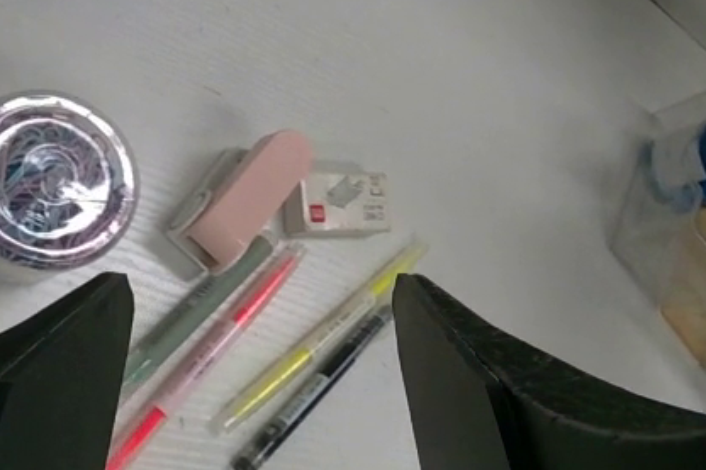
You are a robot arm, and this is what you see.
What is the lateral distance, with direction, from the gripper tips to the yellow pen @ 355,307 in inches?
1.6 inches right
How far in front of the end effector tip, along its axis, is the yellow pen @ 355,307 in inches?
approximately 3.5 inches
